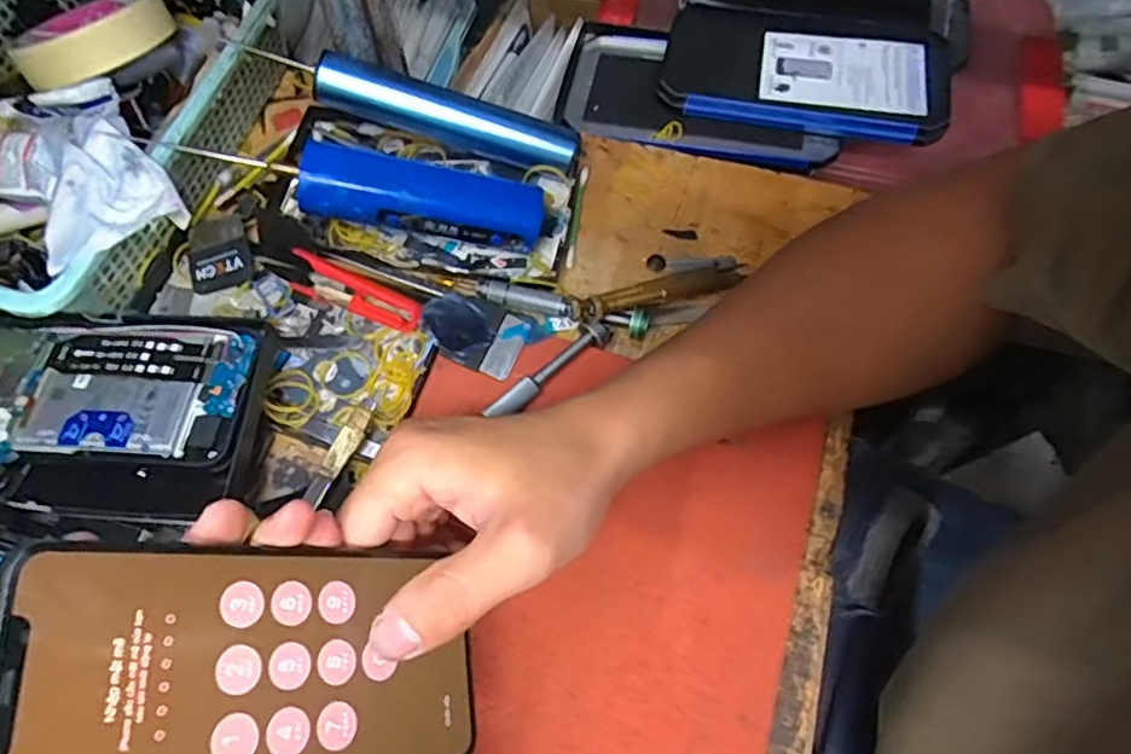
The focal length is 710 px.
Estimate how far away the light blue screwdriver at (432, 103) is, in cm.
41.3
